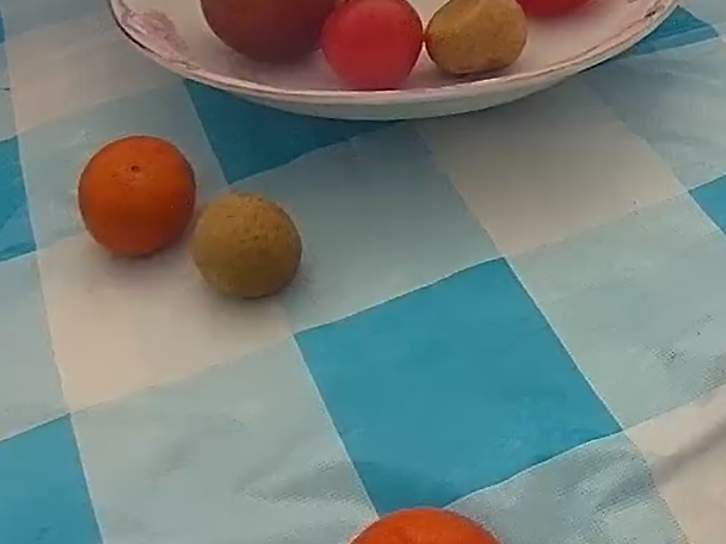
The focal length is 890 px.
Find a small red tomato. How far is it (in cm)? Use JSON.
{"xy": [370, 39], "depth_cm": 22.8}
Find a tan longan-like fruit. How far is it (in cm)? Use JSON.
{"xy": [475, 30], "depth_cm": 23.1}
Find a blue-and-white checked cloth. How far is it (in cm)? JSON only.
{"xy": [451, 379], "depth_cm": 19.8}
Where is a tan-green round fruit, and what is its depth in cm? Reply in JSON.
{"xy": [245, 245], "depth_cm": 20.2}
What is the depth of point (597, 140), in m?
0.241
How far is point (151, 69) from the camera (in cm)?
26.8
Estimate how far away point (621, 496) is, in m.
0.179
